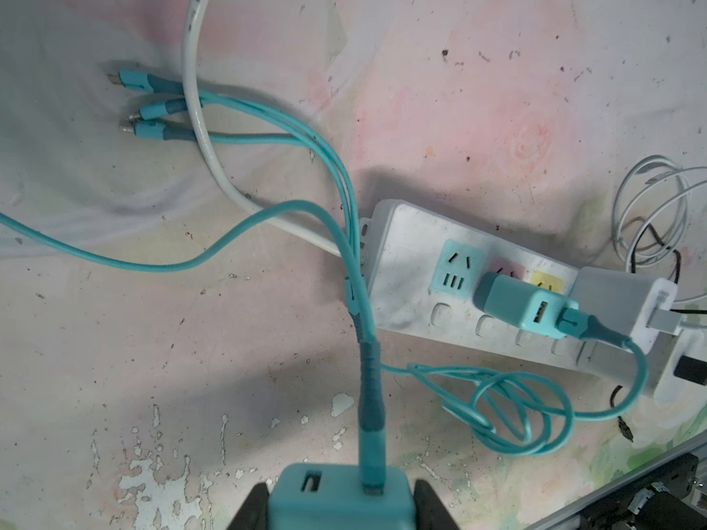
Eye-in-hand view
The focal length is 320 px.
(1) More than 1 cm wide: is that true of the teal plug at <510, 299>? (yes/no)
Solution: yes
